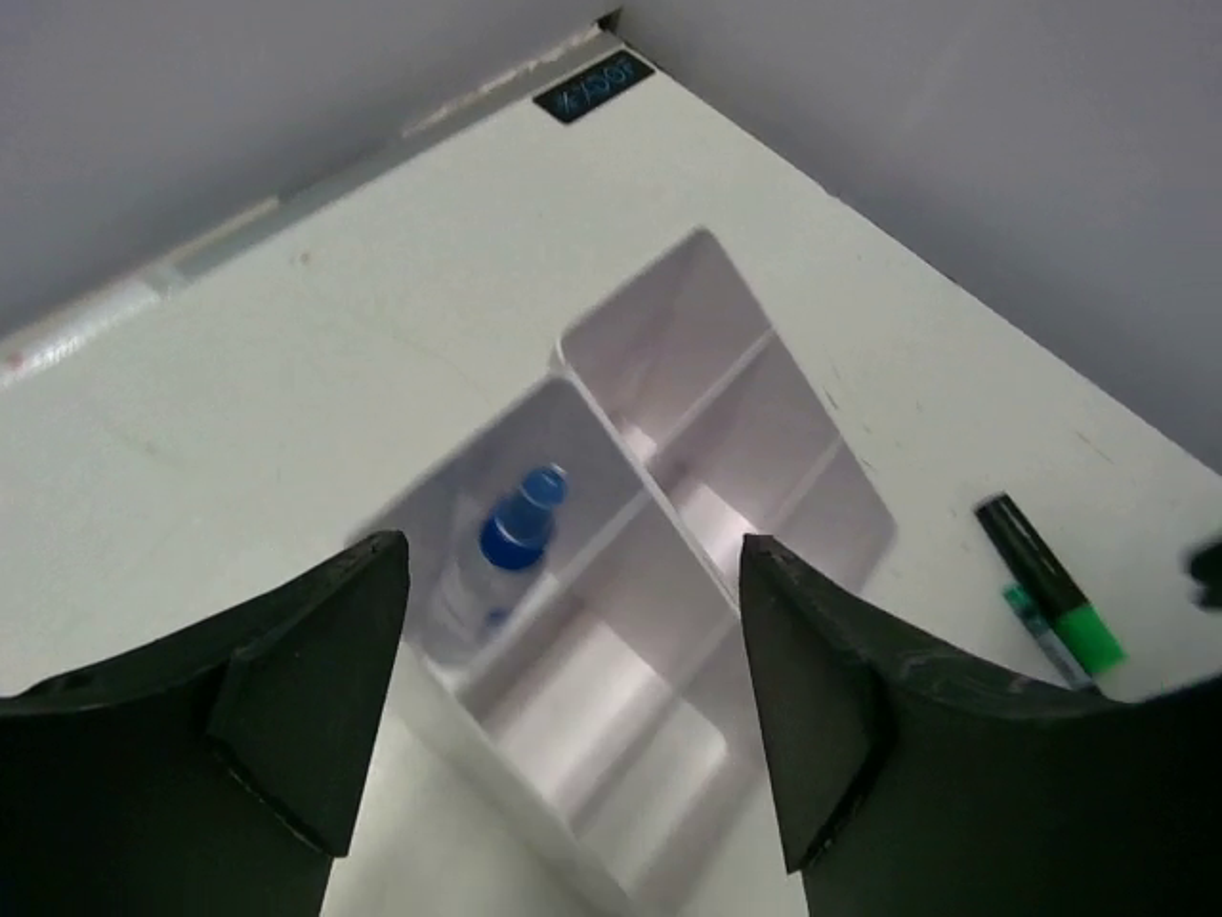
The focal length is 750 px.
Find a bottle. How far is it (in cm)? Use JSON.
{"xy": [493, 564], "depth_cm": 23.4}
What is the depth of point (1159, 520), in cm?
46.3
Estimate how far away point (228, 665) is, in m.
0.082
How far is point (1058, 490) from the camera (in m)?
0.456
